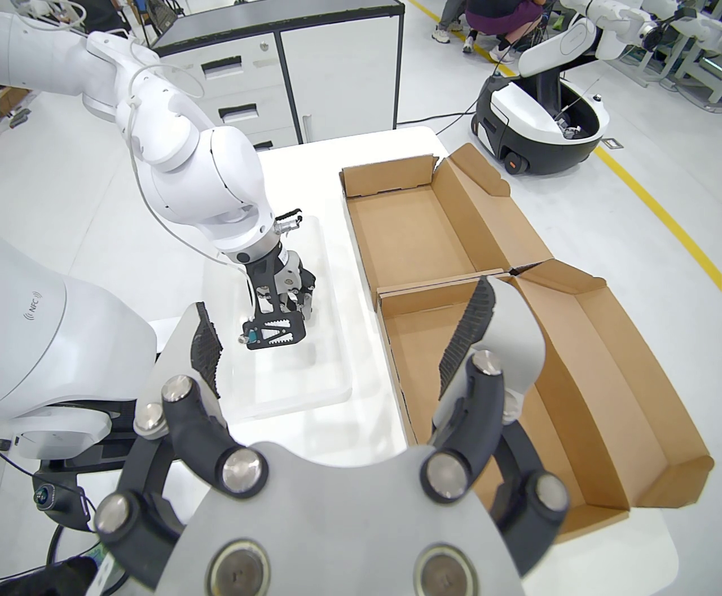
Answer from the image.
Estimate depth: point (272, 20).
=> 73.8 centimeters
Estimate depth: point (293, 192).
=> 65.1 centimeters
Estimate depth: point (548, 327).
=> 37.1 centimeters
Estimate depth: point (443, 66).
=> 245.1 centimeters
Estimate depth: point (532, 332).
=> 8.0 centimeters
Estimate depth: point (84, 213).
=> 169.5 centimeters
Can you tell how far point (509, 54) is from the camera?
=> 248.7 centimeters
